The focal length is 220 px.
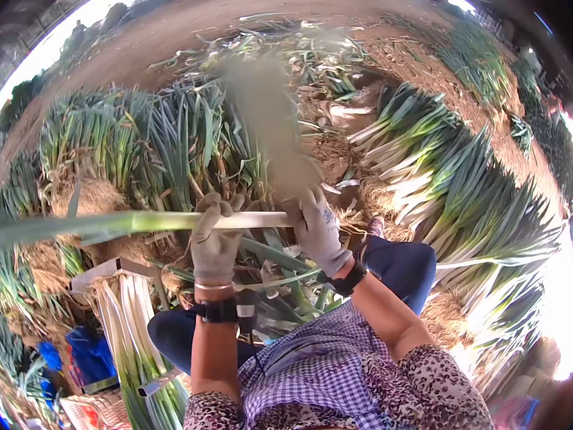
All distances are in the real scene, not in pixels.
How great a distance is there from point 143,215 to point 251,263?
51.8 centimetres

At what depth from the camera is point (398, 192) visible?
3.058ft

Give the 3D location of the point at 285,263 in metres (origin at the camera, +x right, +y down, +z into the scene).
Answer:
(-0.003, 0.157, 0.705)

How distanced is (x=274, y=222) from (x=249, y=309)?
14.5 cm

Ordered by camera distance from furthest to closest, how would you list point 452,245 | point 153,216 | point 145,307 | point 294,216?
point 452,245
point 145,307
point 294,216
point 153,216

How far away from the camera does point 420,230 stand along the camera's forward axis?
35.30 inches

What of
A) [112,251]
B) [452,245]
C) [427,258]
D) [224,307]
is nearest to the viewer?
[224,307]

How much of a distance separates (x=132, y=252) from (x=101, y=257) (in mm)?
152

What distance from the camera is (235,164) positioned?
940 mm

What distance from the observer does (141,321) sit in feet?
1.690

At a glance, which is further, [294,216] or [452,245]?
[452,245]

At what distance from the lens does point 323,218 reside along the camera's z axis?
1.085 ft

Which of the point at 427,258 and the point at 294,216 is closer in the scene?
the point at 294,216

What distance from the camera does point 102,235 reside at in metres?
0.299

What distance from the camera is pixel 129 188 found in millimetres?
809

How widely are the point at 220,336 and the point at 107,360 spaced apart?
3.013ft

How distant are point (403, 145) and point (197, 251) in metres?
1.067

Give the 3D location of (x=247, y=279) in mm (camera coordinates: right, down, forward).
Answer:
(-128, 213, 702)

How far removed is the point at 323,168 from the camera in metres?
0.997

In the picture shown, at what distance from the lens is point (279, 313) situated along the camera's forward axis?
2.080ft

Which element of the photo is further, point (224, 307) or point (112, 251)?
point (112, 251)

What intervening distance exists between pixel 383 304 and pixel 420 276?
0.724ft

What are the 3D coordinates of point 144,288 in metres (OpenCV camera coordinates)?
(-0.462, 0.240, 0.584)
